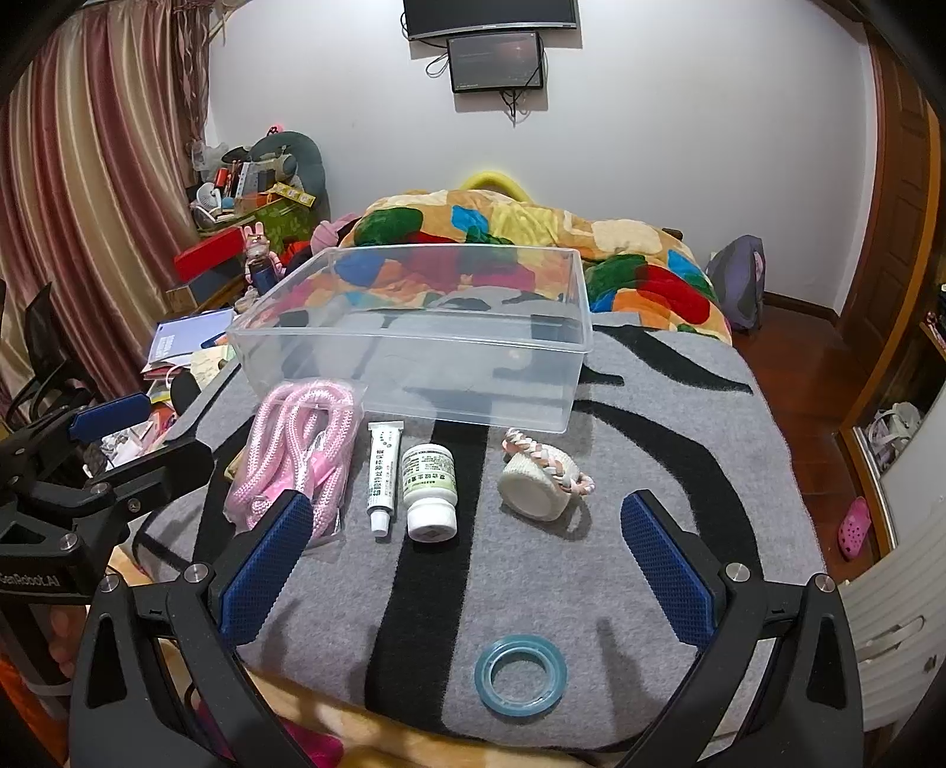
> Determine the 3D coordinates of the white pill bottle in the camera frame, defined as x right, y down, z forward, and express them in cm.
(-1.8, 4.4, 18.4)
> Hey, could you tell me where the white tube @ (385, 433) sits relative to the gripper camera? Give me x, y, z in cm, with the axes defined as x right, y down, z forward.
(-5.1, 2.7, 23.6)
